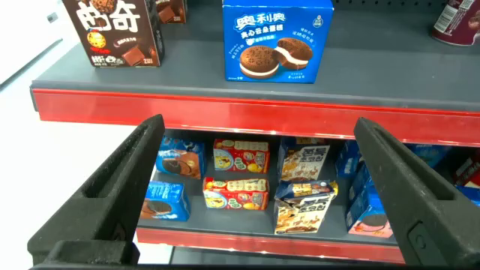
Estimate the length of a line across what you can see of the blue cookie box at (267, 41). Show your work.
Actual size ≈ 10.4 cm
Edge pixels: (223, 41), (325, 41)
Size in pixels = 325 - 223 = 102 px
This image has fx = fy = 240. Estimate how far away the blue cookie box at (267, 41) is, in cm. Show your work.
Distance = focal length · actual size / size in pixels = 240 · 10.4 / 102 = 24.5 cm
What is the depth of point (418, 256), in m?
0.08
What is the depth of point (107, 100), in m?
0.27
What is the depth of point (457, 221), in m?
0.07
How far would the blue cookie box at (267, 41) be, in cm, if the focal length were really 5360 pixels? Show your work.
Distance = focal length · actual size / size in pixels = 5360 · 10.4 / 102 = 546.5 cm
